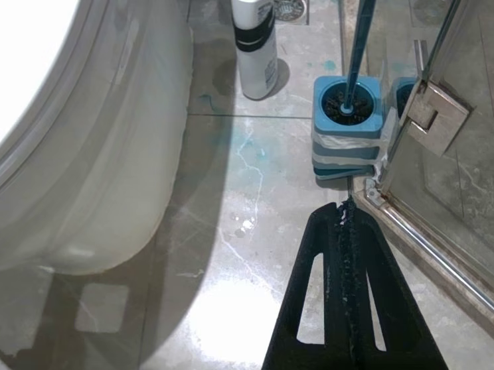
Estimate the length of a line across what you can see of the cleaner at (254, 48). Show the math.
True size ≈ 6.5 cm
Opposite edges: (237, 50), (275, 47)
Size in the image = √((275 − 237)² + (50 − 47)²) = 38 px
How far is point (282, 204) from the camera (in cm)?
75.1
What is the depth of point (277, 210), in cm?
74.7
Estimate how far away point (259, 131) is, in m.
0.809
